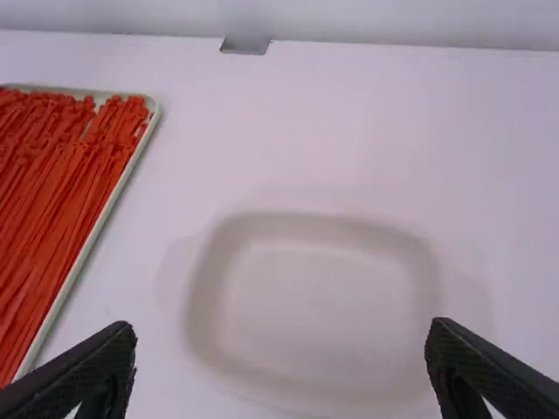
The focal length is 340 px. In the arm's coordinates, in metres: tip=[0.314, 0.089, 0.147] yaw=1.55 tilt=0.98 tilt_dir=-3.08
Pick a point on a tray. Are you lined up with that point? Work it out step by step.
Tray: pixel (100, 95)
Where the gripper would land, going straight down: (314, 382)
Offset right in the picture ≈ -0.255 m
Offset up in the picture ≈ 0.331 m
Picture right, in the arm's axes = (cos(yaw), sin(yaw)) = (cos(1.55), sin(1.55)) = (0.021, 1.000)
Picture up, in the arm's axes = (-sin(yaw), cos(yaw)) = (-1.000, 0.021)
Move = offset right × picture right + offset up × picture up = -0.255 × (0.021, 1.000) + 0.331 × (-1.000, 0.021) = (-0.336, -0.248) m
Goal = tip + move = (0.314, 0.089) + (-0.336, -0.248) = (-0.022, -0.159) m
Distance to move = √((-0.336)² + (-0.248)²) = 0.418 m
Lined up (within 0.02 m)? 0.418 ≥ 0.02, so no
